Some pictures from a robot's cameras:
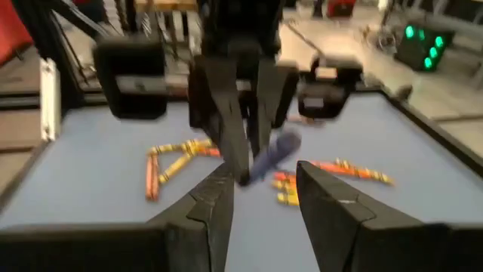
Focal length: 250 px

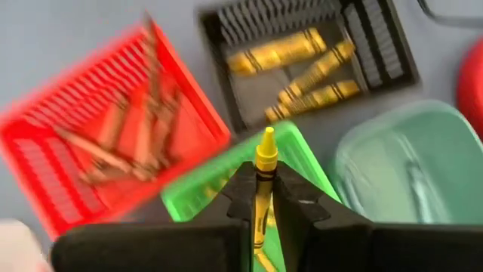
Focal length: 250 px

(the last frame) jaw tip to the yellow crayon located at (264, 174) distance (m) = 0.016
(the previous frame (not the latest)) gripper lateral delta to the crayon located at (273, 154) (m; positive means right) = 0.004
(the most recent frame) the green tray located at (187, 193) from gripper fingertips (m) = 0.107
